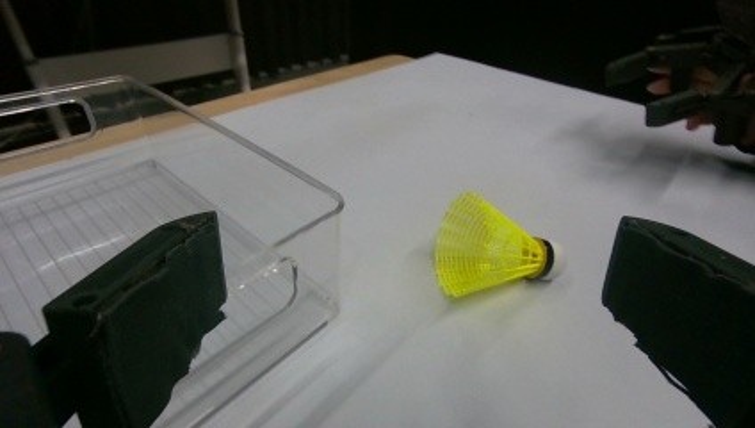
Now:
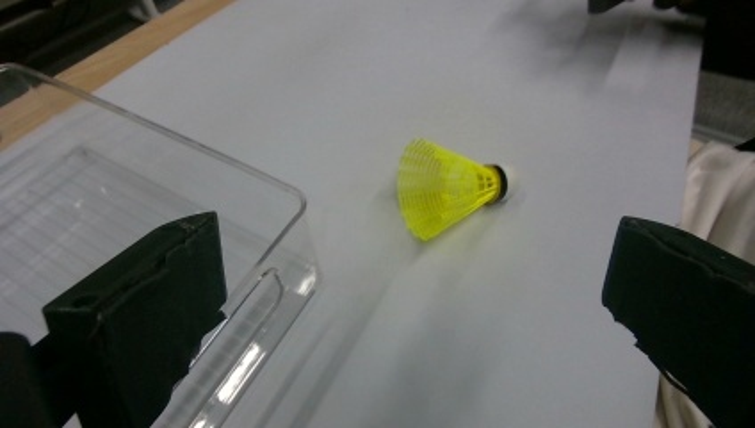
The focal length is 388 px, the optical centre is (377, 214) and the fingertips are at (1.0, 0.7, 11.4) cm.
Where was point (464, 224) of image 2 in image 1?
[501, 295]
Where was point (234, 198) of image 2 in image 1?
[273, 213]
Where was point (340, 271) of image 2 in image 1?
[359, 312]
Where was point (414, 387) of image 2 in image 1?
out of view
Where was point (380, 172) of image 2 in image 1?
[419, 231]
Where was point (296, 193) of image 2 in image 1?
[335, 196]
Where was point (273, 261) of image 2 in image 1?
[293, 252]
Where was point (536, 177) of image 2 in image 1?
[586, 265]
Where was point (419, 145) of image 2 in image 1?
[465, 202]
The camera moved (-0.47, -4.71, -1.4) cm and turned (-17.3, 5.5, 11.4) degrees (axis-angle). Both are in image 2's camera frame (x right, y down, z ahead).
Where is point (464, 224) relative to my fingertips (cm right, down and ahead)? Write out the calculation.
Same point in image 1: (501, 295)
Lens distortion: small
Without the rotation = (501, 295) rotated by (17.3, -5.5, -11.4) degrees = (462, 155)
Disparity in y = 155 − 224 = -69 px
Pixels from centre = 155 − 214 = -59 px
Depth = (focal length × move down − pixels from centre × move ahead) / disparity = (388 × (-4.71) − (-59) × (-1.4)) / (-69) = (-1827.48 − 82.6) / (-69) = -1910.08 / (-69) = 27.7 cm
Right of the camera = (x − centre x) × depth / focal length = (464 − 377) × 27.7 / 388 = 6.2 cm
Down from the camera = (y − centre y) × depth / focal length = (224 − 214) × 27.7 / 388 = 0.7 cm
From the fingertips = (right, down, depth) − fingertips = (6.2, 0.7, 27.7) − (1.0, 0.7, 11.4) = (5.2, 0.0, 16.3) cm
Would closing now pinch that exact spot? no
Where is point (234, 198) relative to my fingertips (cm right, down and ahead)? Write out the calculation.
Same point in image 1: (273, 213)
Lens distortion: small
Without the rotation = (273, 213) rotated by (17.3, -5.5, -11.4) degrees = (217, 117)
Disparity in y = 117 − 198 = -81 px
Pixels from centre = 117 − 214 = -97 px
Depth = (focal length × move down − pixels from centre × move ahead) / disparity = (388 × (-4.71) − (-97) × (-1.4)) / (-81) = (-1827.48 − 135.8) / (-81) = -1963.28 / (-81) = 24.2 cm
Right of the camera = (x − centre x) × depth / focal length = (234 − 377) × 24.2 / 388 = -8.9 cm
Down from the camera = (y − centre y) × depth / focal length = (198 − 214) × 24.2 / 388 = -1.0 cm
From the fingertips = (right, down, depth) − fingertips = (-8.9, -1.0, 24.2) − (1.0, 0.7, 11.4) = (-9.9, -1.7, 12.8) cm
Would closing now pinch that exact spot? no
